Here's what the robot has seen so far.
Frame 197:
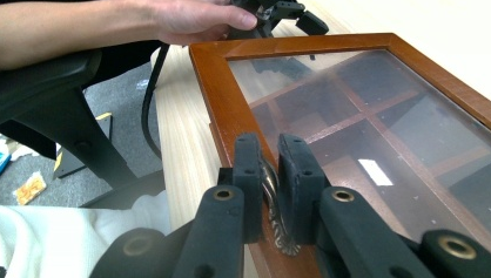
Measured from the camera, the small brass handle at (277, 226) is 0.095 m away.
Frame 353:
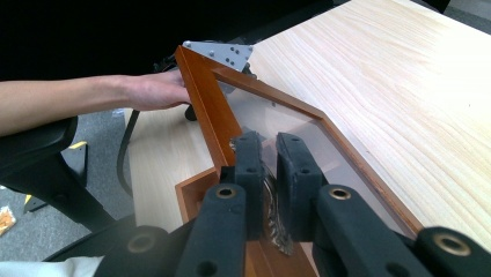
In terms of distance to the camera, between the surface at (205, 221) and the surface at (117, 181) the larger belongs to the surface at (117, 181).
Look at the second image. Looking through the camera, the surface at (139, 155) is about 0.423 m away.
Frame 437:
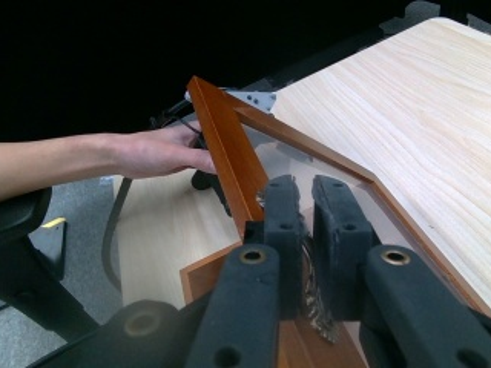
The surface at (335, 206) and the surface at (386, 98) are 0.424 m apart.
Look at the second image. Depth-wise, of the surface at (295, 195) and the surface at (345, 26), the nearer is the surface at (295, 195).
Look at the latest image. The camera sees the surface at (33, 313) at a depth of 0.505 m.
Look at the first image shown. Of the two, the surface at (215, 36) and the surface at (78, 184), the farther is the surface at (78, 184).
